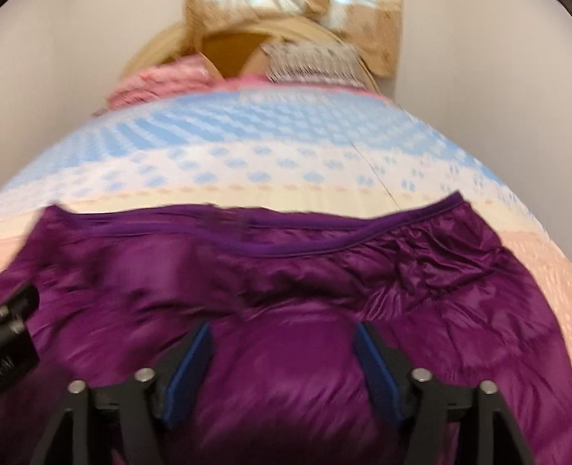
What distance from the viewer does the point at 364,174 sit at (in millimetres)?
362

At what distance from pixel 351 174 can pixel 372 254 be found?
232mm

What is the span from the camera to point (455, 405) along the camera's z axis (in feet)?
0.165

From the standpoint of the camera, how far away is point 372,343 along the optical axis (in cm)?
8.5

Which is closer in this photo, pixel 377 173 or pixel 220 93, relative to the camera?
pixel 377 173

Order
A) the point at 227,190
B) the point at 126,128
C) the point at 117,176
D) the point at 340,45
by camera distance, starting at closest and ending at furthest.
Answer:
1. the point at 227,190
2. the point at 117,176
3. the point at 126,128
4. the point at 340,45

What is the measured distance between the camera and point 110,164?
0.398 meters

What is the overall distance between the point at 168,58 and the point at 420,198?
1.779 m

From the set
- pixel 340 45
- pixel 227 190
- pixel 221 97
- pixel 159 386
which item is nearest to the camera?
pixel 159 386

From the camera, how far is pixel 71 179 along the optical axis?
1.215 ft

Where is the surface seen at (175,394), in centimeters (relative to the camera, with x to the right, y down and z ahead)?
(-3.3, 4.8, 5.9)

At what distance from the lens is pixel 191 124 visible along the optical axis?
558 mm

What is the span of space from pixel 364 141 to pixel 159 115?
63.2 centimetres

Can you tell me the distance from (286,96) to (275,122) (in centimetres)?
39.7

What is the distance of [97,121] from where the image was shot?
82.7 centimetres

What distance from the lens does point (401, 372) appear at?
0.220 ft

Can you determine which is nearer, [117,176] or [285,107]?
[117,176]

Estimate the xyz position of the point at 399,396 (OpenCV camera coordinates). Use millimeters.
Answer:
(34, 47, 57)

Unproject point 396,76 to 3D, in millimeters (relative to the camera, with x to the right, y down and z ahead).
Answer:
(787, -1144, 1442)

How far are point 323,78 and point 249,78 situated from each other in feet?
1.462

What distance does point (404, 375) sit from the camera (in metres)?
0.065

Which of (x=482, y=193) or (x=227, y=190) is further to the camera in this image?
(x=482, y=193)

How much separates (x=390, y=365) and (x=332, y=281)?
0.073 meters
